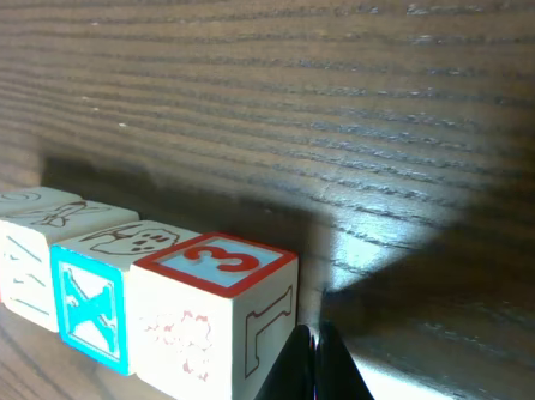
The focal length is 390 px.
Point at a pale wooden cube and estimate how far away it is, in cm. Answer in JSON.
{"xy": [212, 286], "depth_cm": 8.0}
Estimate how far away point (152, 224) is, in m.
0.121
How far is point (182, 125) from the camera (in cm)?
11.1
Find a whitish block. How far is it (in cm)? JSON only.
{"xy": [92, 258], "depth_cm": 9.4}
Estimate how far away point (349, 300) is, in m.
0.096
